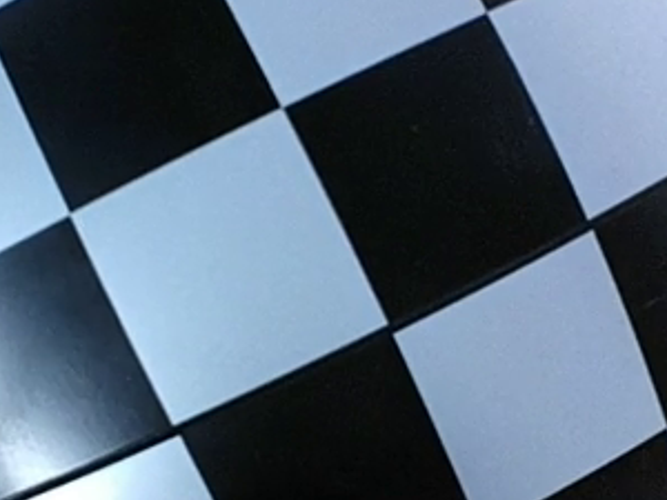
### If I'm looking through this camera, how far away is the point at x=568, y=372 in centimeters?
10.1 cm

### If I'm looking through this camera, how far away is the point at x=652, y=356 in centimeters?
10.2 cm

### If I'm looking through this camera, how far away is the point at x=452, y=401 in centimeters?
10.0 cm

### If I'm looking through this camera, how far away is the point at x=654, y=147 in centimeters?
10.2 cm

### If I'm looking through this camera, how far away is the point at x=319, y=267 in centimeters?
9.8 cm

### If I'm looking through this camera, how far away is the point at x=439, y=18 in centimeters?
9.9 cm

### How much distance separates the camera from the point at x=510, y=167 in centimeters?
10.0 cm

